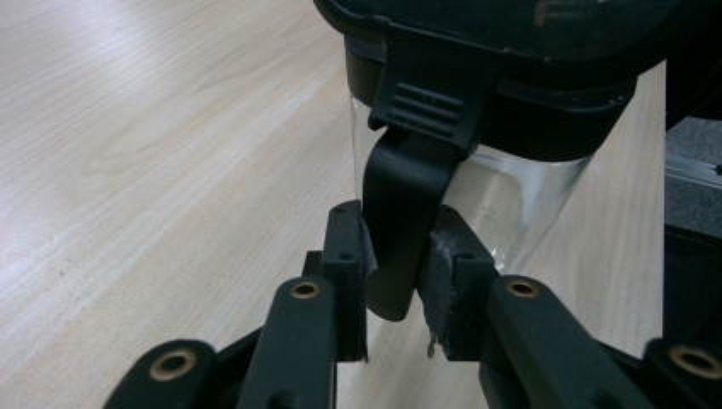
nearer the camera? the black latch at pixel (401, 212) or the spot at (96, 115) The black latch at pixel (401, 212).
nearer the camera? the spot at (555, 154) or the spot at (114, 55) The spot at (555, 154).
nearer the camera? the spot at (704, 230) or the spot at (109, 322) The spot at (109, 322).
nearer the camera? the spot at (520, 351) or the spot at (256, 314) The spot at (520, 351).
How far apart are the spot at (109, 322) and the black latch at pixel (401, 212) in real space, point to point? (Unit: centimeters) 12.5 centimetres.
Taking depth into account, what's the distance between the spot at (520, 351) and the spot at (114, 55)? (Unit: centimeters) 31.7 centimetres.
